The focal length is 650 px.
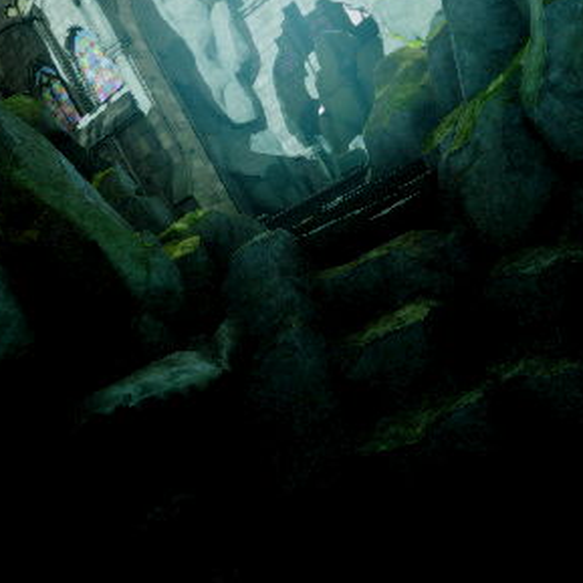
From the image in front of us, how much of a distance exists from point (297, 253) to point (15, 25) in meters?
29.0

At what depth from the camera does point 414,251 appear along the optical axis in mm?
9678

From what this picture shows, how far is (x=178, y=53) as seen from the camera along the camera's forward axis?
27.4 meters

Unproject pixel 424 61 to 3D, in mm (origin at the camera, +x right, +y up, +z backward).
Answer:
(2461, 4339, -12130)

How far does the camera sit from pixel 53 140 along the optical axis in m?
12.3

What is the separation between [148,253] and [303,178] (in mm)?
20555

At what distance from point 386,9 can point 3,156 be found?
14.6m

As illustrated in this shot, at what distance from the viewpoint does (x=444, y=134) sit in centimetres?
1086

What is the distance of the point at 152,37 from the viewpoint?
27.4 m

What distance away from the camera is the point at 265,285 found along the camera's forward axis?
9889mm

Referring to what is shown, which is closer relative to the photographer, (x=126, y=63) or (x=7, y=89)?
(x=126, y=63)

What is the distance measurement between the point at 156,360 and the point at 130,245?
166cm

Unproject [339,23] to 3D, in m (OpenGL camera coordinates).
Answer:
(3.03, 17.46, -41.57)

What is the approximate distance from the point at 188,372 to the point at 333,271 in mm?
3032

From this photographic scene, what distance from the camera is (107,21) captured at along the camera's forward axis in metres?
24.6

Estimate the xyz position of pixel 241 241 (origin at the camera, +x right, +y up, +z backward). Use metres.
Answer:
(-1.01, 1.01, -12.43)

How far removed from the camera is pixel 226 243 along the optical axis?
39.3ft

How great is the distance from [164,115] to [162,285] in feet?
59.8

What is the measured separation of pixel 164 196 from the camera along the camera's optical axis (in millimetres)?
27092
